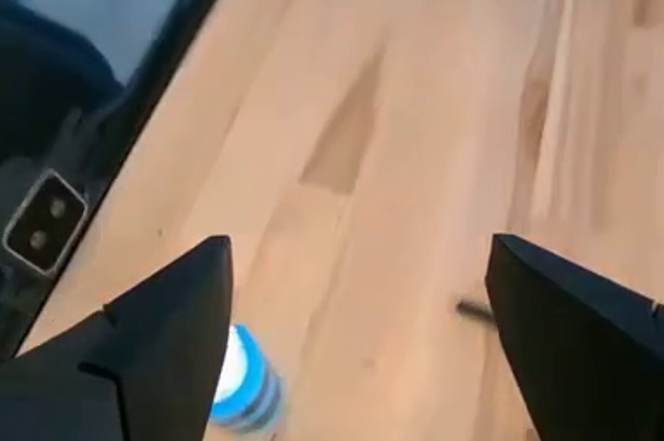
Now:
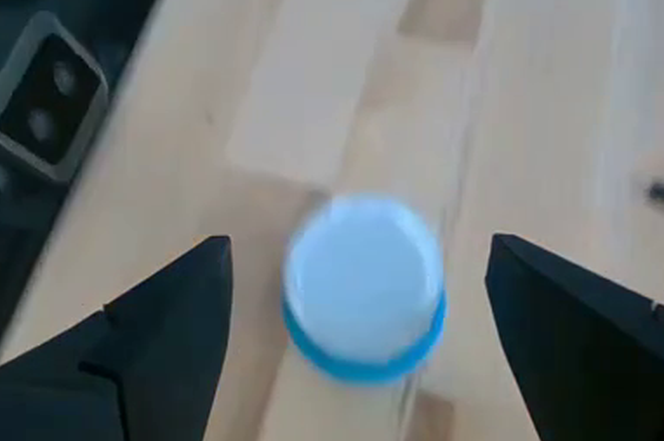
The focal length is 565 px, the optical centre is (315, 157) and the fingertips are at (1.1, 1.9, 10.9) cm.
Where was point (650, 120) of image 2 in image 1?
[466, 255]
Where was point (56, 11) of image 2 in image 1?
[57, 161]
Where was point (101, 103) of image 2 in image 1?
[82, 222]
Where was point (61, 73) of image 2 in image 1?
[55, 203]
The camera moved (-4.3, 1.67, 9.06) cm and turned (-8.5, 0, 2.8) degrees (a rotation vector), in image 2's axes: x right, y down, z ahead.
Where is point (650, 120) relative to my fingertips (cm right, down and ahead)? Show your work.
Same point in image 1: (466, 255)
Lens distortion: small
Without the rotation = (466, 255) rotated by (8.5, 0, -2.8) degrees = (466, 163)
Parallax in x = 466 - 650 = -184 px
Pixels from centre = 466 - 315 = 151 px
Depth = (focal length * move right - pixels from centre * move ahead) / parallax = (565 * (-4.3) - 151 * 9.06) / (-184) = (-2429.5 - 1368.06) / (-184) = -3797.56 / (-184) = 20.6 cm
Right of the camera = (x - centre x) * depth / focal length = (650 - 315) * 20.6 / 565 = 12.2 cm
Down from the camera = (y - centre y) * depth / focal length = (120 - 157) * 20.6 / 565 = -1.3 cm
Offset = (right, down, depth) - fingertips = (12.2, -1.3, 20.6) - (1.1, 1.9, 10.9) = (11.1, -3.2, 9.7) cm
If I closed now, would that point be between the fingertips? no
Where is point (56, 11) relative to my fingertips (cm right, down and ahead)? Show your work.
Same point in image 1: (57, 161)
Lens distortion: small
Without the rotation = (57, 161) rotated by (8.5, 0, -2.8) degrees = (53, 89)
Parallax in y = 89 - 11 = 78 px
Pixels from centre = 89 - 157 = -68 px
Depth = (focal length * move down - pixels from centre * move ahead) / parallax = (565 * 1.67 - (-68) * 9.06) / 78 = (943.55 - (-616.08)) / 78 = 1559.63 / 78 = 20.0 cm
Right of the camera = (x - centre x) * depth / focal length = (56 - 315) * 20.0 / 565 = -9.2 cm
Down from the camera = (y - centre y) * depth / focal length = (11 - 157) * 20.0 / 565 = -5.2 cm
Offset = (right, down, depth) - fingertips = (-9.2, -5.2, 20.0) - (1.1, 1.9, 10.9) = (-10.3, -7.1, 9.1) cm
If I closed now, would that point be between the fingertips? no
